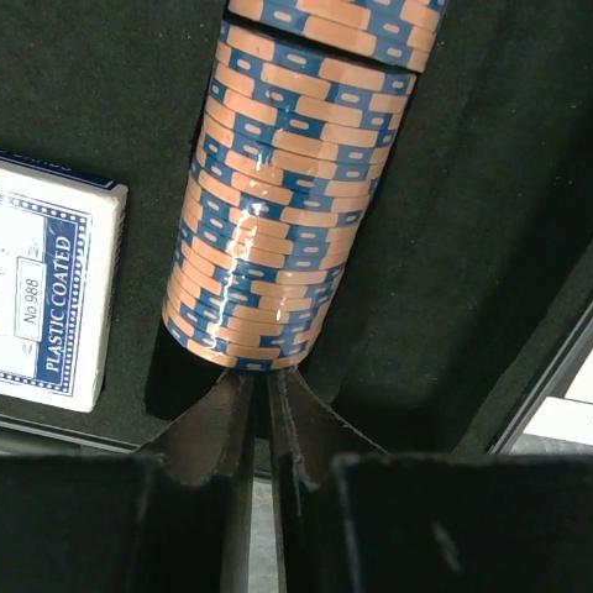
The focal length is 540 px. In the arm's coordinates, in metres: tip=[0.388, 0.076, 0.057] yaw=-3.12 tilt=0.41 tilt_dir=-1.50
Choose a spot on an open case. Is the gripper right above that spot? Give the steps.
Open case: pixel (486, 187)
Spot straight below the gripper: (261, 358)
Error right in the image ≈ 0.060 m
Error up in the image ≈ 0.045 m
Image right, in the arm's axes = (cos(yaw), sin(yaw)) = (cos(-3.12), sin(-3.12)) = (-1.000, -0.022)
Image up, in the arm's axes = (-sin(yaw), cos(yaw)) = (0.022, -1.000)
Move = error right × image right + error up × image up = 0.060 × (-1.000, -0.022) + 0.045 × (0.022, -1.000) = (-0.059, -0.046) m
New position = tip + move = (0.388, 0.076) + (-0.059, -0.046) = (0.329, 0.030) m
Length of the move = √((-0.059)² + (-0.046)²) = 0.075 m
Lined up (within 0.02 m)? 0.075 ≥ 0.02, so no
